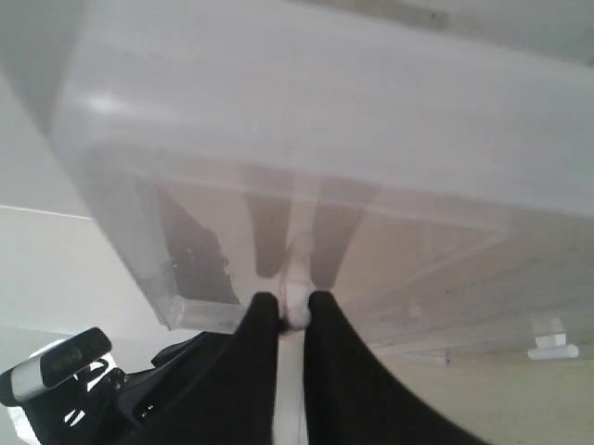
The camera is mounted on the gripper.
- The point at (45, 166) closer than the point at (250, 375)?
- no
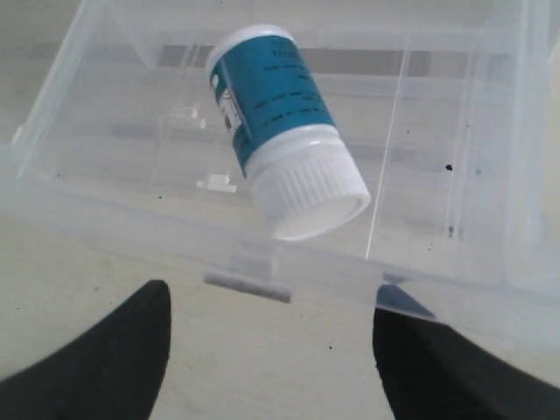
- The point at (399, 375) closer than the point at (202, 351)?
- yes
